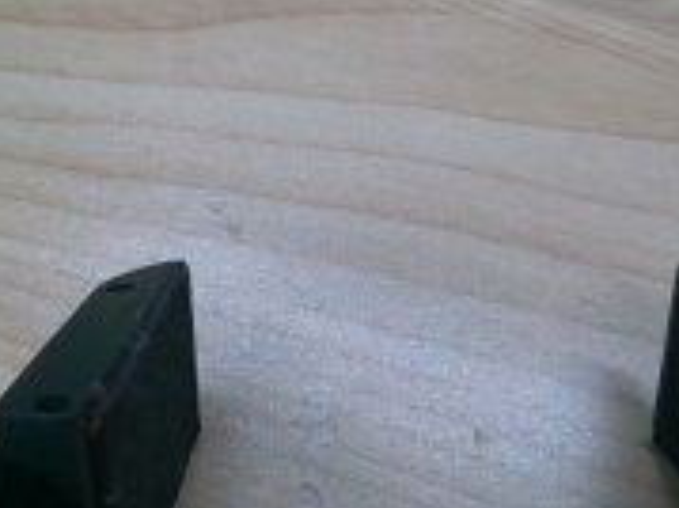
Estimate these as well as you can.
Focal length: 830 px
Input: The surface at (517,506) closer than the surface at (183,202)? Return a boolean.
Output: True
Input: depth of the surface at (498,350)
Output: 4.3 inches.
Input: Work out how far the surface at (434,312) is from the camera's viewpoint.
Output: 4.4 inches.
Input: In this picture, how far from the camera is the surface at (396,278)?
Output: 4.6 inches.
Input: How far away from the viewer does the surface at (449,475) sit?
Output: 4.0 inches.
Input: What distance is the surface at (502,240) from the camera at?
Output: 4.7 inches.
